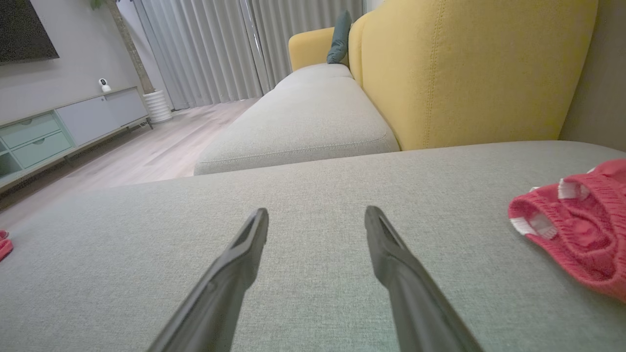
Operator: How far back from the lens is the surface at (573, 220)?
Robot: About 18.4 centimeters.
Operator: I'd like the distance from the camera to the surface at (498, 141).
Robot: About 48.7 centimeters.
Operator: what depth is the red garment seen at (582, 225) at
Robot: About 17.9 centimeters.
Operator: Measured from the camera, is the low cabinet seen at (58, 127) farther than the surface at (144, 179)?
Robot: Yep.
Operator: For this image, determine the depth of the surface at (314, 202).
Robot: About 29.2 centimeters.
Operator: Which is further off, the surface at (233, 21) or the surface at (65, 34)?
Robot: The surface at (233, 21).
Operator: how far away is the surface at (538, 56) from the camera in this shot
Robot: About 40.4 centimeters.
